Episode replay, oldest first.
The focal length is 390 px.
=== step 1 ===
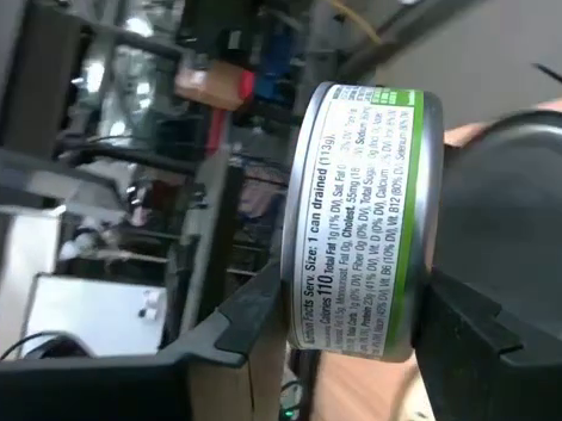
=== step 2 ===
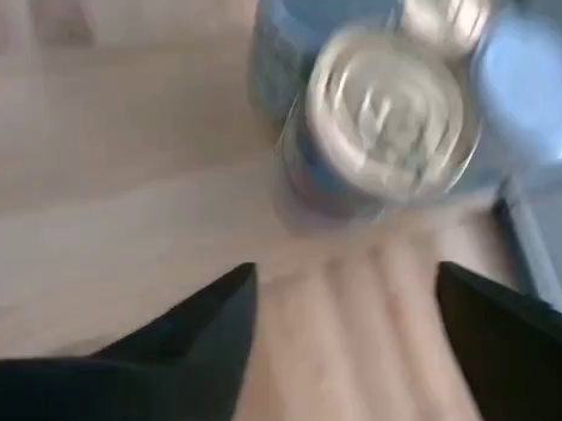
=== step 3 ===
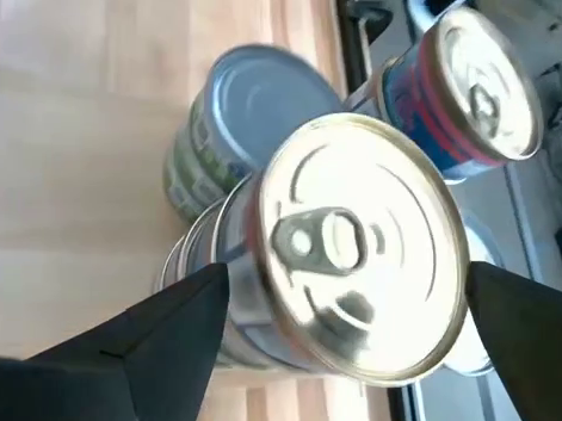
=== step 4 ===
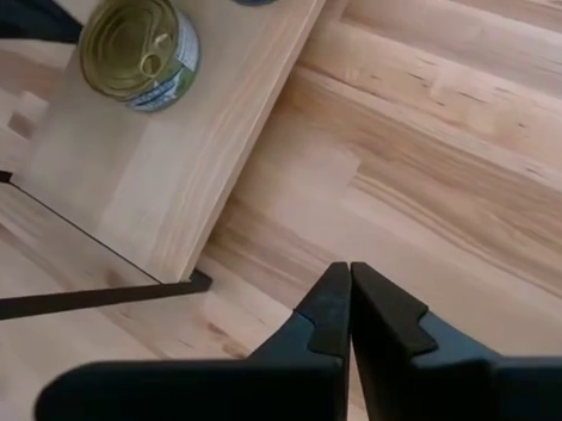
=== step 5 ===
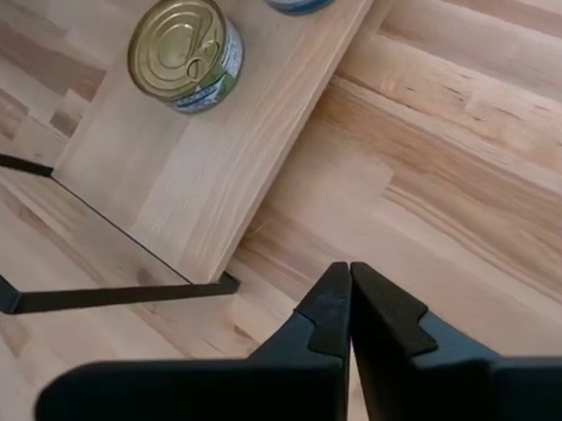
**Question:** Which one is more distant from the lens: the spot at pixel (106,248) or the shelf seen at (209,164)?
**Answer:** the spot at pixel (106,248)

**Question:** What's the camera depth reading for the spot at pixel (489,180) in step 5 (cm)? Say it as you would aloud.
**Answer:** twenty-six centimetres

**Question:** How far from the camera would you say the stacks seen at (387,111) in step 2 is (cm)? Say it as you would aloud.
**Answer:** nineteen centimetres

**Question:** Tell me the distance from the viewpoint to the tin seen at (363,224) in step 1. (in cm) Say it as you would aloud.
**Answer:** eight centimetres

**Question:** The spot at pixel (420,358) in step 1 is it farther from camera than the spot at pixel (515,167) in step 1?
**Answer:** no

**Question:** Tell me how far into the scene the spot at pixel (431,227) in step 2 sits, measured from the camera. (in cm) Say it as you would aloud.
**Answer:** thirty-six centimetres

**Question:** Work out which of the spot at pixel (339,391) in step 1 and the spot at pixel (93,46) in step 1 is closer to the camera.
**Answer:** the spot at pixel (339,391) in step 1

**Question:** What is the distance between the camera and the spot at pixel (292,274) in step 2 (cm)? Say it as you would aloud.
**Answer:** thirty-three centimetres

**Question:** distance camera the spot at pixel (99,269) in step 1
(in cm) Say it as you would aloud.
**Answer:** three hundred two centimetres

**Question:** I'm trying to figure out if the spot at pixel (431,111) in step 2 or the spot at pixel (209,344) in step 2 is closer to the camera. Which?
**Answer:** the spot at pixel (209,344) in step 2

